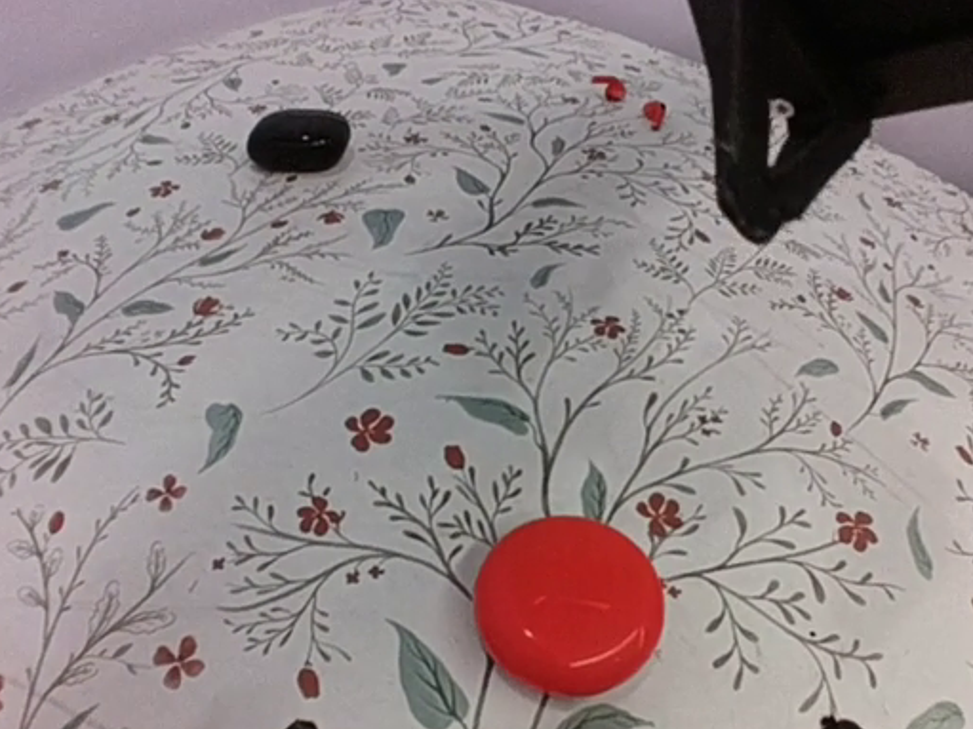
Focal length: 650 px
Width across the red disc, please.
a. 4.6 cm b. 2.8 cm
a.
Depth of the red disc from the viewer?
a. 15.2 cm b. 9.0 cm c. 25.9 cm
a.
